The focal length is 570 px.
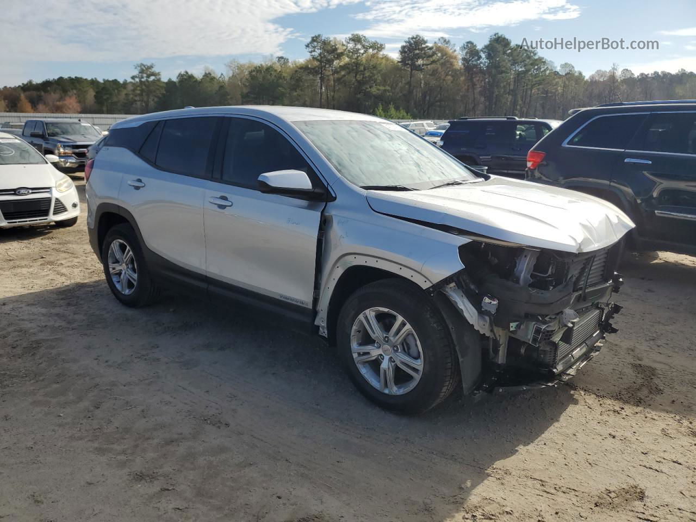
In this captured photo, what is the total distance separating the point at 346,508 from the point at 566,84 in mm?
73400

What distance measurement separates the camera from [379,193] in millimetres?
3719

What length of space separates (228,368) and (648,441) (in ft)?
9.65

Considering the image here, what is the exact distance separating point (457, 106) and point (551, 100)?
12811 mm

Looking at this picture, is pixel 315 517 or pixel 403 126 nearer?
pixel 315 517

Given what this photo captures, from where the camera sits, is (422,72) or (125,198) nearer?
(125,198)

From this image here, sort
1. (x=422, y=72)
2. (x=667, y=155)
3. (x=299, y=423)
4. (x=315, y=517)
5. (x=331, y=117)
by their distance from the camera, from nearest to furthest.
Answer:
(x=315, y=517) < (x=299, y=423) < (x=331, y=117) < (x=667, y=155) < (x=422, y=72)

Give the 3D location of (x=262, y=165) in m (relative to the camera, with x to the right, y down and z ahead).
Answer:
(-0.65, -0.73, 4.34)

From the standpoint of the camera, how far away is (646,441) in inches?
135

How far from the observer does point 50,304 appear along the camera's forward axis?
5.89 meters

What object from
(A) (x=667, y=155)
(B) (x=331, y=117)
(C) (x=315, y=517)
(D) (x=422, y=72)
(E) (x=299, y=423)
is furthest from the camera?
(D) (x=422, y=72)

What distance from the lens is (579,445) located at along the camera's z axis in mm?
3385

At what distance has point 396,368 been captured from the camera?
3.71 metres

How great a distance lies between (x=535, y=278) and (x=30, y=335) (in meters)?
4.32

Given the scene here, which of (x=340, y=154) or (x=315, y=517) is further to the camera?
(x=340, y=154)

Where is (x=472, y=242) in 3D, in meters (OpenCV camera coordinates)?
(0.74, -0.11, 3.37)

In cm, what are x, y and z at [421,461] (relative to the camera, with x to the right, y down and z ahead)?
(42, 114, 322)

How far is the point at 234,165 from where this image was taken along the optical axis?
452 centimetres

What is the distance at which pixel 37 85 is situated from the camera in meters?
71.6

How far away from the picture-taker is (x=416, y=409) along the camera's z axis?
3.55 metres

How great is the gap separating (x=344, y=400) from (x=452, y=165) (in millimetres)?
2245

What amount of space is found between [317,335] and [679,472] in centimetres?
233

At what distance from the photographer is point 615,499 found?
9.52 ft
